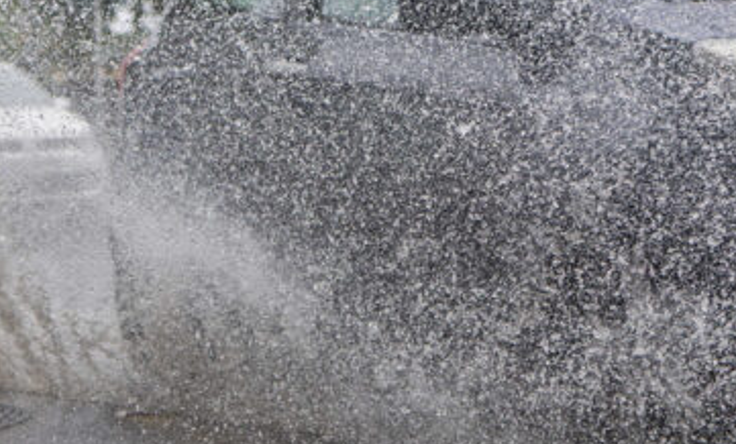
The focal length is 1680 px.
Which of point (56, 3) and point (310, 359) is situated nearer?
point (310, 359)

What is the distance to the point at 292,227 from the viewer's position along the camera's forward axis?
469 centimetres

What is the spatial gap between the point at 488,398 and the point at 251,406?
4.15ft

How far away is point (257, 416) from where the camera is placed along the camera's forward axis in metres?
5.14

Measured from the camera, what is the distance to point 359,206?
440 cm

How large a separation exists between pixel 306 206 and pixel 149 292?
104 centimetres

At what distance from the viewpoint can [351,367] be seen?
4.66 m

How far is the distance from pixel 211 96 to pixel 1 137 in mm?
3737

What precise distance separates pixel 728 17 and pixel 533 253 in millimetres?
669

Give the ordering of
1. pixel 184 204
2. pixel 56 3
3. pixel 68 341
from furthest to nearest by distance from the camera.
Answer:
pixel 56 3
pixel 68 341
pixel 184 204

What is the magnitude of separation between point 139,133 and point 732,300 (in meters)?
2.70

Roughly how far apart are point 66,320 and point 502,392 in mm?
2759

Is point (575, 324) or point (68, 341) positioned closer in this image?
point (575, 324)

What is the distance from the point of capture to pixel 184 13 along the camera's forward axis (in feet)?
18.6

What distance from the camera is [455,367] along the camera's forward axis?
4186 mm

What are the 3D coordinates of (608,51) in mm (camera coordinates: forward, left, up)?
(3751, -534, 379)

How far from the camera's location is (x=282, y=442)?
479 cm

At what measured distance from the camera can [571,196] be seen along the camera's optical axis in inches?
145

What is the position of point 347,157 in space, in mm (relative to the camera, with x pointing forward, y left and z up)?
(4449, 54, 170)

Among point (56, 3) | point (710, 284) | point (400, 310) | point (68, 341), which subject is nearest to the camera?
point (710, 284)

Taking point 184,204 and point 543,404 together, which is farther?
point 184,204

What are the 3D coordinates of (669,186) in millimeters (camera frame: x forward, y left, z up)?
(3474, -617, 74)

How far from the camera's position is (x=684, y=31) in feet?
11.9
